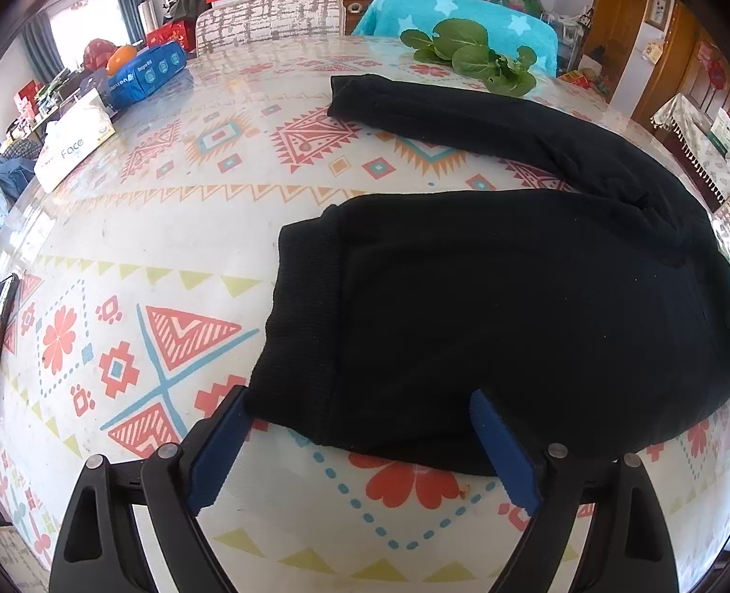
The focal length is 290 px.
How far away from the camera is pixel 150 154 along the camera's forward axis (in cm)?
21.5

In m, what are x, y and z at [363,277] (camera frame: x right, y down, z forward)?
(-0.001, -0.009, 0.135)

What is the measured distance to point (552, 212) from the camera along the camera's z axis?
0.525 feet

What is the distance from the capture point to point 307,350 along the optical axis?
4.69 inches

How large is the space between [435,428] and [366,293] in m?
0.066

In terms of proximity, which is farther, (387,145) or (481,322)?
(387,145)

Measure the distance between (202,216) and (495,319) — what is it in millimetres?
184

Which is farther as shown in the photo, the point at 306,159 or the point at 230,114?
the point at 230,114

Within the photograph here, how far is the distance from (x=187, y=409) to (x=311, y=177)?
157 millimetres

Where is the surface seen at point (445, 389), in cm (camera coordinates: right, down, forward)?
(3.4, 3.9, 11.6)

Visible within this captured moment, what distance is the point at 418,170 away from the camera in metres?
0.188

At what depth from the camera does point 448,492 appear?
0.100m

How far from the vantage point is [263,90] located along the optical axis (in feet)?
0.871

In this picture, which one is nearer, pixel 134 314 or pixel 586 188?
pixel 134 314

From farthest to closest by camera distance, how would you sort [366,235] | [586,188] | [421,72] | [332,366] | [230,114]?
[421,72]
[230,114]
[586,188]
[366,235]
[332,366]

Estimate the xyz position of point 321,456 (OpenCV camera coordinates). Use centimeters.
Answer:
(-1.8, 6.6, 10.7)

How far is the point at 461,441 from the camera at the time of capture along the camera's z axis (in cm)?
10.8

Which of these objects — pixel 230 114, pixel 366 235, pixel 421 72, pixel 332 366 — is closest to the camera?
pixel 332 366

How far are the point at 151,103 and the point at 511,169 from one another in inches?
20.30

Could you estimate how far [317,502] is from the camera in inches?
3.83

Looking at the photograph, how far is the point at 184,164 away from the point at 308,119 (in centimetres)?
11.5

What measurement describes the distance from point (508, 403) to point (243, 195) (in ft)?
0.639

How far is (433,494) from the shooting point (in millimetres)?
99
